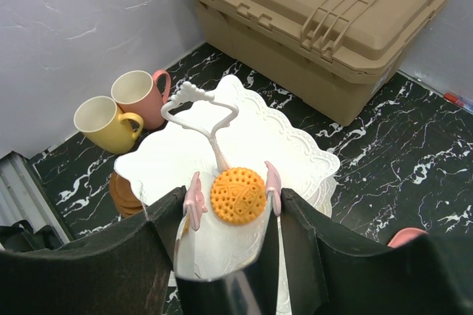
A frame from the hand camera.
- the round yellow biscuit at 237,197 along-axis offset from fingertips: 4.5 centimeters
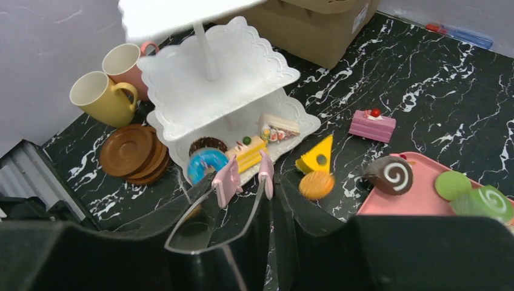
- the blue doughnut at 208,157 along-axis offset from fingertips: 17.2 centimeters
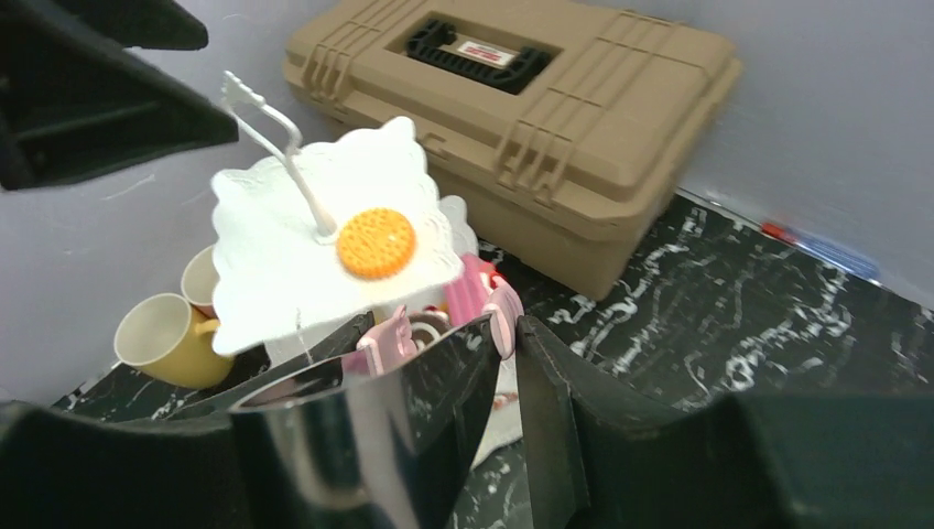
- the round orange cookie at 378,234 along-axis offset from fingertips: 12.0 centimeters
